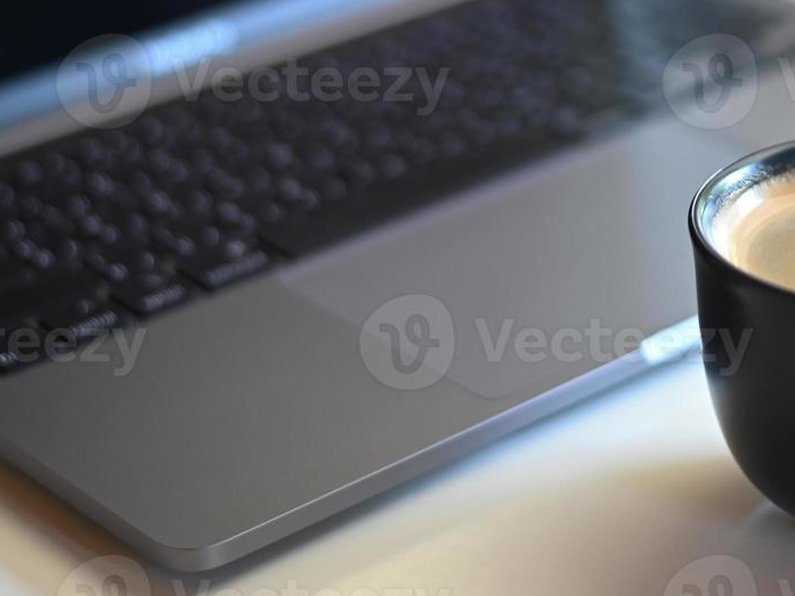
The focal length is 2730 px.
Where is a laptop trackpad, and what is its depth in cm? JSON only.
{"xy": [529, 267], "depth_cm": 65.4}
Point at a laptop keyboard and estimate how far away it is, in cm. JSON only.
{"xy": [274, 160], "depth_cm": 69.9}
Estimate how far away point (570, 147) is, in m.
0.706
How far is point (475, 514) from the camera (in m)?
0.595
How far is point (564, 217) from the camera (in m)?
0.675
